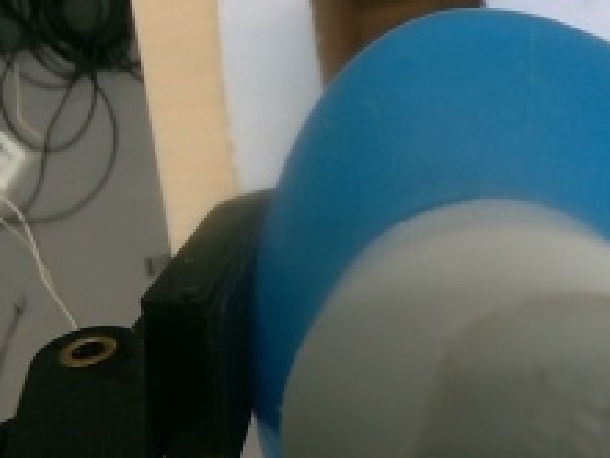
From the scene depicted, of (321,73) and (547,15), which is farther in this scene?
(547,15)

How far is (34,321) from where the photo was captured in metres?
1.462

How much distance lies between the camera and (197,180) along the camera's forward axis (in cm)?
58.5

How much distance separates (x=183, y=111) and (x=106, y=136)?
0.816m

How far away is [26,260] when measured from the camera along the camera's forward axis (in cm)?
143.8

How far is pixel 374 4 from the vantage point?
19.06 inches

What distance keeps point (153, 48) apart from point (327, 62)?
0.273m

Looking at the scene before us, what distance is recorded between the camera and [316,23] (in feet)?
1.128

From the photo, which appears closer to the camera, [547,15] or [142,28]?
[547,15]

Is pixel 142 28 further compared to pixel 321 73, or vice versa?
pixel 142 28

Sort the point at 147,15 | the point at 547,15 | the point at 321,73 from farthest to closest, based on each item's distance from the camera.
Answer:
the point at 147,15
the point at 547,15
the point at 321,73

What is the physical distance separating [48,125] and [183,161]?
0.902m

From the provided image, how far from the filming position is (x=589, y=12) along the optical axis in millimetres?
446

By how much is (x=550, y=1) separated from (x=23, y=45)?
3.939ft

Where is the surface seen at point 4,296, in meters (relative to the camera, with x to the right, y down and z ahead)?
(-0.676, 0.151, 1.472)

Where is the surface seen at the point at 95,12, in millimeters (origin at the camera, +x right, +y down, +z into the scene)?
(-427, -448, 1273)

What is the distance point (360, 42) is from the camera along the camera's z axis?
48.6 centimetres

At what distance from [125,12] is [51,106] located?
267 millimetres

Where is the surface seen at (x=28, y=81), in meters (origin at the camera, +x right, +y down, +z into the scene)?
(-0.586, -0.319, 1.352)

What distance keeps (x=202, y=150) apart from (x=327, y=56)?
24.4 centimetres

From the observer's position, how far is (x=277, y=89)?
53.6cm

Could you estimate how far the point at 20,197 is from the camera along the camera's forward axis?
1412mm

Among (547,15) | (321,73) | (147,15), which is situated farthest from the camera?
(147,15)
